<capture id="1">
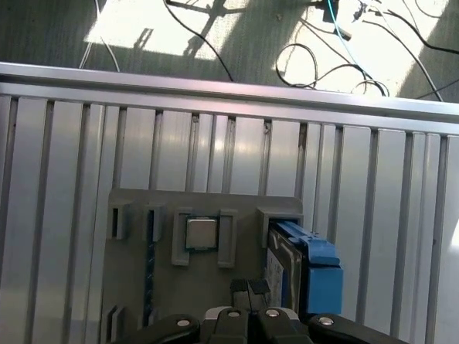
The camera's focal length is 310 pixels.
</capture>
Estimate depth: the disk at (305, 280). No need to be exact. 18 cm
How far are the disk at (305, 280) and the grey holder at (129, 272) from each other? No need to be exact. 21 cm
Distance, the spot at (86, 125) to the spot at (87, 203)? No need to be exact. 9 cm
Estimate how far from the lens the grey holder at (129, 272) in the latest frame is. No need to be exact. 32 cm
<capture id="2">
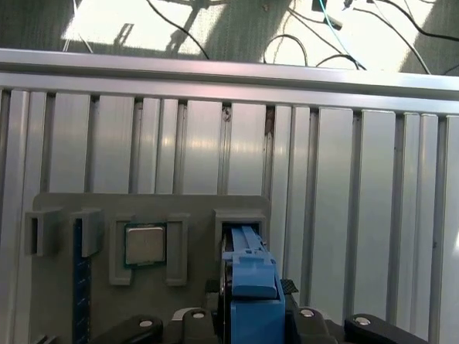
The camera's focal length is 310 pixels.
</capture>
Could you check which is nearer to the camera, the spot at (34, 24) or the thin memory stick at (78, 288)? The thin memory stick at (78, 288)
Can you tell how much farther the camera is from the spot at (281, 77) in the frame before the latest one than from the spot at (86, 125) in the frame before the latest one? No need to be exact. 86 cm
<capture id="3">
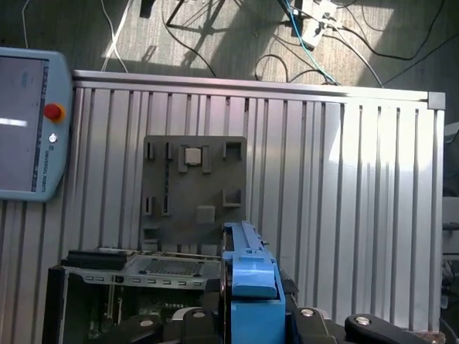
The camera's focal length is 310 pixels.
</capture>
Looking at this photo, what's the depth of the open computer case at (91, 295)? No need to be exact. 58 cm
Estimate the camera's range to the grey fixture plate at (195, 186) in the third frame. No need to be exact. 61 cm
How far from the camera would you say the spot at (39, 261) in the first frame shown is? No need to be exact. 33 cm
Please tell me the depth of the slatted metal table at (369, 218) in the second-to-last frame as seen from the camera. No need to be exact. 28 cm
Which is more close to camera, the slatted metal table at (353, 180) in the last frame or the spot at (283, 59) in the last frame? The slatted metal table at (353, 180) in the last frame
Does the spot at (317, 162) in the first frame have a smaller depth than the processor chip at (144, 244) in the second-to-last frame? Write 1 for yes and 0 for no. 0
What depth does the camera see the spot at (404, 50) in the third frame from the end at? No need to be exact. 122 cm
